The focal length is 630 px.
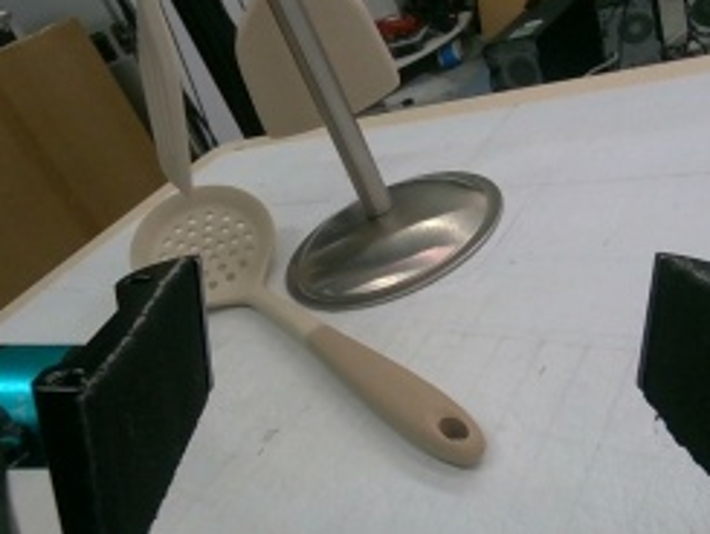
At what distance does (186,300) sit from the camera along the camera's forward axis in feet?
0.311

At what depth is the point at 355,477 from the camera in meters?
0.249

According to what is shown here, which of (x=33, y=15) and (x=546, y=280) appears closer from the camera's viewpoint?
(x=546, y=280)

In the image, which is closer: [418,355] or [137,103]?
[418,355]

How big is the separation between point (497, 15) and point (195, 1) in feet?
5.391

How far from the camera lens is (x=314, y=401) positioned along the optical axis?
11.78 inches

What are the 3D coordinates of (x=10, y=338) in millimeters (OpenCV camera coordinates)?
(-298, 61, 544)

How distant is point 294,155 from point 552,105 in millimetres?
264

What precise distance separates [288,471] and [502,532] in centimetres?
10.0

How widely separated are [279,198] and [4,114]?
5.749ft

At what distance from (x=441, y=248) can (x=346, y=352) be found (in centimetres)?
9.7

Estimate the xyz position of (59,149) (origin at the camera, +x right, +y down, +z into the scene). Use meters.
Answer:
(-0.955, -0.381, 2.042)

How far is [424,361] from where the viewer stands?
0.291m

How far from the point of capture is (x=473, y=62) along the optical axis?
9.685 ft

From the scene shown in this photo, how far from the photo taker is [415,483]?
235mm

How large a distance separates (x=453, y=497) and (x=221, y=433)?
13.2cm

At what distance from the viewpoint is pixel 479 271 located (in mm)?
332

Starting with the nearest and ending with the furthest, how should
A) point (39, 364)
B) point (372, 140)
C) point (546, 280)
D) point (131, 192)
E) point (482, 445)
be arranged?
point (39, 364), point (482, 445), point (546, 280), point (372, 140), point (131, 192)

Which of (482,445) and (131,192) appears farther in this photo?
(131,192)

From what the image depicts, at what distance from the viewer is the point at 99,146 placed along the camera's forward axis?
2.144m

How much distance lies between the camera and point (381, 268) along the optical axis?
0.362 metres

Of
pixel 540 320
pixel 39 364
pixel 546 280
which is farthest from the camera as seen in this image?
pixel 546 280

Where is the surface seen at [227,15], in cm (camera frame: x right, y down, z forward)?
(-30.2, -59.7, 150.0)
